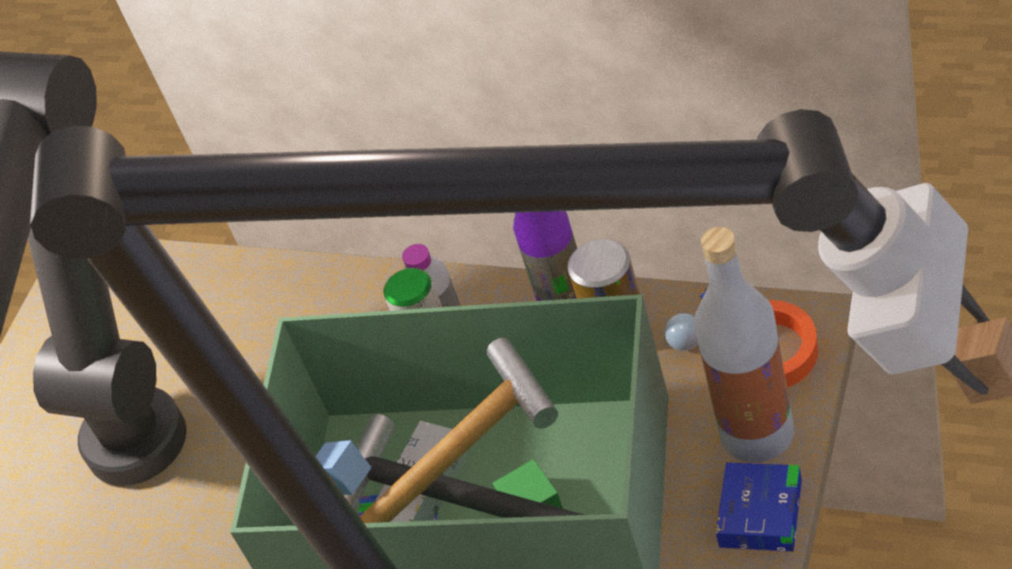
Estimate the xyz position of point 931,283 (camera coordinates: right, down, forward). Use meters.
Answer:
(0.305, -0.001, 1.322)

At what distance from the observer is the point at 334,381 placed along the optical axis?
77.71 inches

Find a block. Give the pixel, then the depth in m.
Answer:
(344, 465), 1.822 m

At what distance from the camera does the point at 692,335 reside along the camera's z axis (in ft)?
6.40

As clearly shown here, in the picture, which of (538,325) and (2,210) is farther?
(538,325)

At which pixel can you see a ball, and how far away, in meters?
(681, 332), 1.949 meters

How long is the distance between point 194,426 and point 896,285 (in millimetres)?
988

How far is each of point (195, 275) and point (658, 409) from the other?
644 mm

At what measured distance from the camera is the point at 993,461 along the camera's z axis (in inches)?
113.07

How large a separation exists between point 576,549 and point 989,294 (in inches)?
62.25

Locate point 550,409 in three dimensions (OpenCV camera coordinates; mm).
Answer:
(43, 119, 1758)

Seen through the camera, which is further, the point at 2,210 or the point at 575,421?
the point at 575,421

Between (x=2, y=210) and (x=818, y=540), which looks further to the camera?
(x=818, y=540)

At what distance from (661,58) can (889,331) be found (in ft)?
3.15

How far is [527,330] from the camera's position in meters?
1.87

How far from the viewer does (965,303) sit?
1.42 metres

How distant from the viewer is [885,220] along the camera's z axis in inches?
51.42

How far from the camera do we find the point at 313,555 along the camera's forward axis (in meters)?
1.76

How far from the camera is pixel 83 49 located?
159.52 inches
